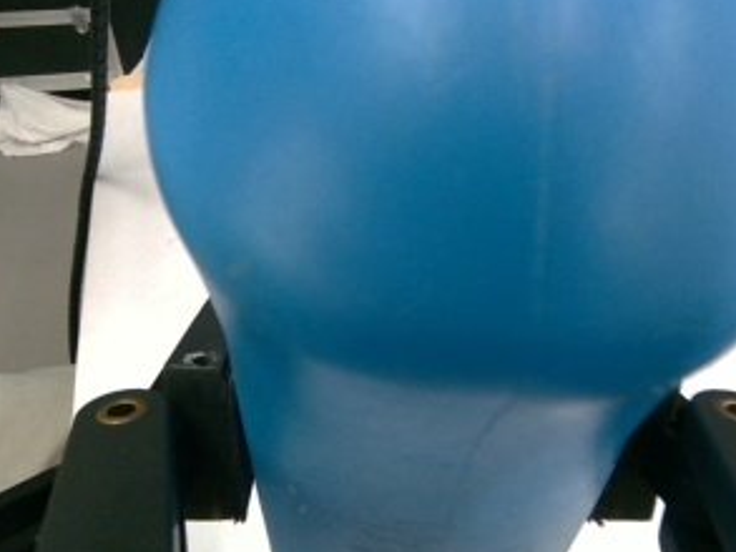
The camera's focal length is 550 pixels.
1. Tell me the distance from the viewpoint to the point at column 36, row 63. Measure in centimeters.
Approximately 169.1 centimetres.
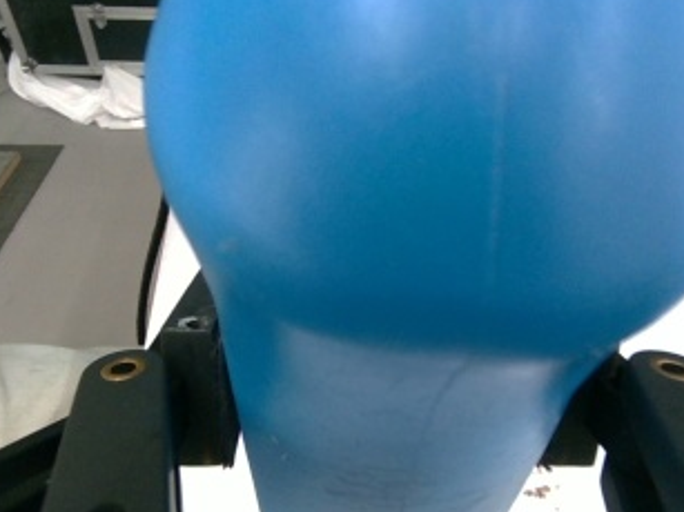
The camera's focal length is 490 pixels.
2. Tell me the distance from the viewpoint to the point at column 609, row 392. Measure in centimeters.
Approximately 7.4 centimetres.
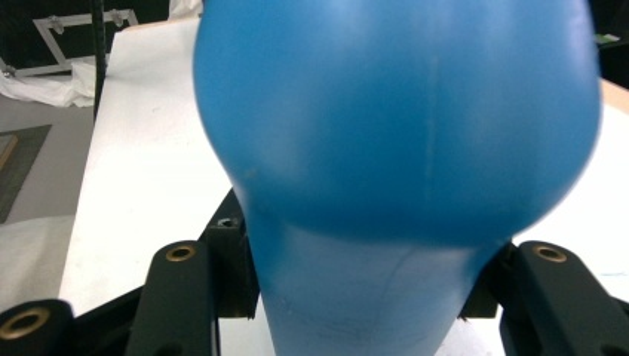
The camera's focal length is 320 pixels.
3. Tell me the distance from the viewpoint to the point at column 22, row 257. Measure in centimeters.
Approximately 34.8 centimetres.
